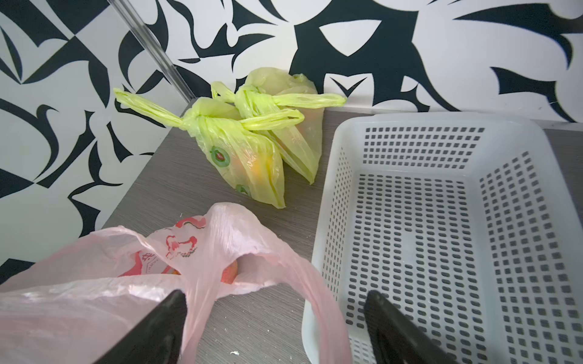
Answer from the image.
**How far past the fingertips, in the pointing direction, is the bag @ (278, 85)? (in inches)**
Approximately 16 inches

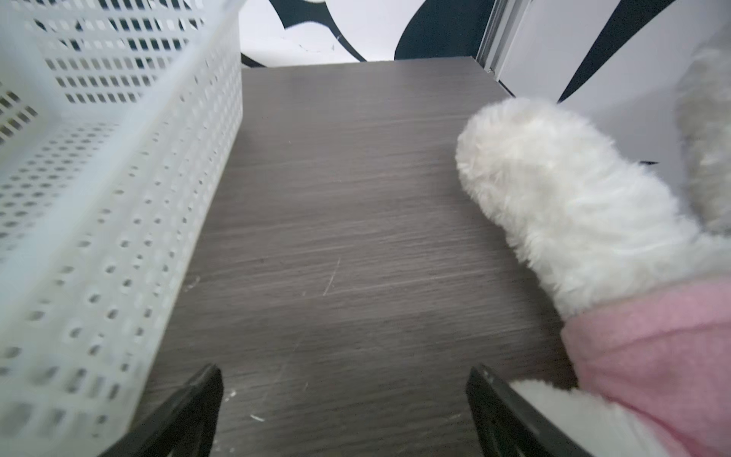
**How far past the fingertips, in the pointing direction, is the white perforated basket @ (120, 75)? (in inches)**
Approximately 8 inches

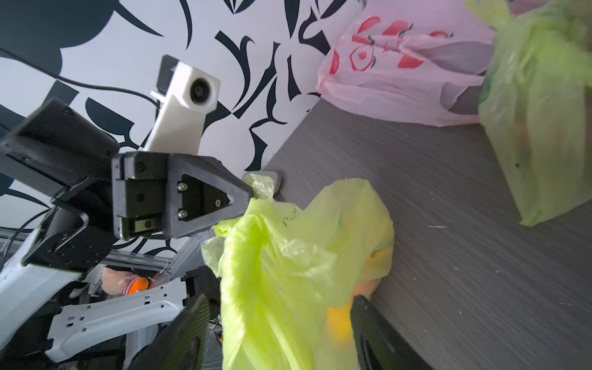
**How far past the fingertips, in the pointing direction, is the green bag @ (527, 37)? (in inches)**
Approximately 7 inches

